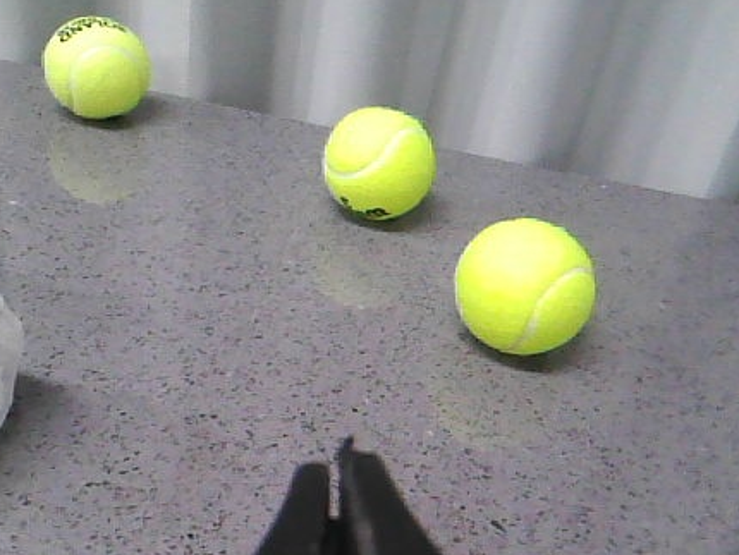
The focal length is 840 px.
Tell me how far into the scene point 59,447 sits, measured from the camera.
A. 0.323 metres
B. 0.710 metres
A. 0.323 metres
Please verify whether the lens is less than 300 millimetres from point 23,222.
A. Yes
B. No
B. No
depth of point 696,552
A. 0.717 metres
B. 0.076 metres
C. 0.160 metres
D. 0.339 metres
D. 0.339 metres
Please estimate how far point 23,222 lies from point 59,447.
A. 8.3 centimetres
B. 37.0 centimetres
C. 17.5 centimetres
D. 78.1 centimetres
C. 17.5 centimetres
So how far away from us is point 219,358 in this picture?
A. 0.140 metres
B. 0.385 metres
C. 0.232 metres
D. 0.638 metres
B. 0.385 metres
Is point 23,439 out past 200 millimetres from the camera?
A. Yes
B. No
A. Yes
